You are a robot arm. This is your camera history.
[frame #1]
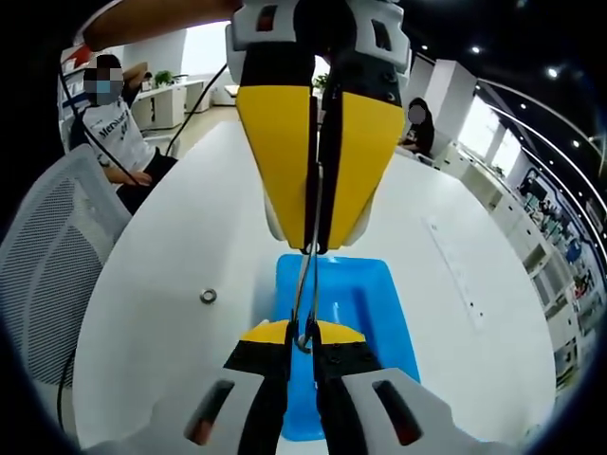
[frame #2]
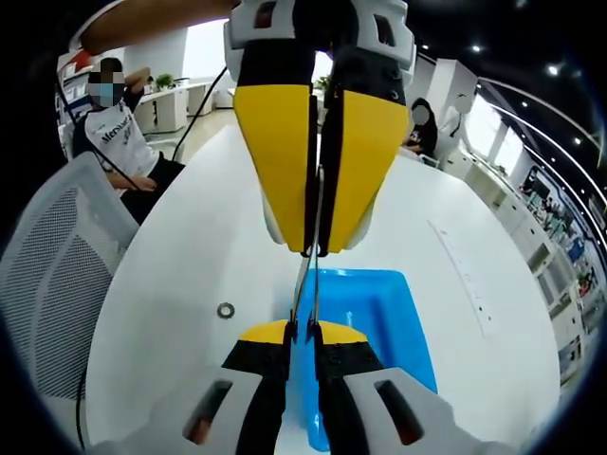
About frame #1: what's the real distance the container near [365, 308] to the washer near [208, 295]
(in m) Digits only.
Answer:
0.183
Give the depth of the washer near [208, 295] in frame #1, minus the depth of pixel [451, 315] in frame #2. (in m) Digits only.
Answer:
-0.040
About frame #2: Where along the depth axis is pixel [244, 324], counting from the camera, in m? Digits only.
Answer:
0.188
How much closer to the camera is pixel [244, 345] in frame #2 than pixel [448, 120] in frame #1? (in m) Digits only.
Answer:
2.727
